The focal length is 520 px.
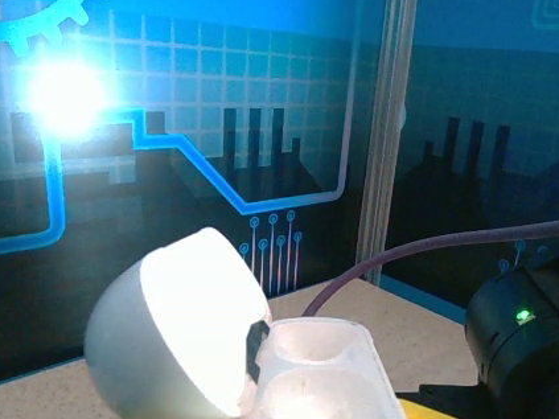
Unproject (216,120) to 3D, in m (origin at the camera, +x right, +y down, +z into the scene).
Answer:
(-0.085, -0.119, 0.709)

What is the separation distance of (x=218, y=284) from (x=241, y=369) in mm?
18

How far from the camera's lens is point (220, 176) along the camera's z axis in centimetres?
73.4

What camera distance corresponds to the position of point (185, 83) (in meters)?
0.668

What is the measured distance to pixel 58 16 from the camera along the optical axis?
0.558m

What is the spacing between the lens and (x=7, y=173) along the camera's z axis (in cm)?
56.0

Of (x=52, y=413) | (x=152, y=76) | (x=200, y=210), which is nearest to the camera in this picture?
(x=52, y=413)

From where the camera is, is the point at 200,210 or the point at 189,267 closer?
the point at 189,267

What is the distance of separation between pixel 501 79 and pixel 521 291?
0.624 metres

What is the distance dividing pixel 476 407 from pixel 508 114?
62.4 centimetres

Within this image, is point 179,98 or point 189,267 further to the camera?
point 179,98

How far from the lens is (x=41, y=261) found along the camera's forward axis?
603 millimetres

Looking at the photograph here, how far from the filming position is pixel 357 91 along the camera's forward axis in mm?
863

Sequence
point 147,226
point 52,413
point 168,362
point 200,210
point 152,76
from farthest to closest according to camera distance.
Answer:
point 200,210 → point 147,226 → point 152,76 → point 52,413 → point 168,362

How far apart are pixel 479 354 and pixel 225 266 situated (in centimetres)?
16.9

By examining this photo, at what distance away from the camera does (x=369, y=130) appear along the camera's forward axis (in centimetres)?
90.6

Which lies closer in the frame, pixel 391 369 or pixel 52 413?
pixel 52 413

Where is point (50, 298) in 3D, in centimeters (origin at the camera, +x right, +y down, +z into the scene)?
(-27.1, 10.6, 62.0)

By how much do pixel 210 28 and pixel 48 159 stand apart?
25.7 centimetres

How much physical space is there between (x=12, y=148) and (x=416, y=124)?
1.984 feet

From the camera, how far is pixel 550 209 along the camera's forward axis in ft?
2.337

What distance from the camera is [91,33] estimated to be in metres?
0.582

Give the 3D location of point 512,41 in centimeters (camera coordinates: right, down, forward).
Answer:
(33.3, -24.0, 72.6)
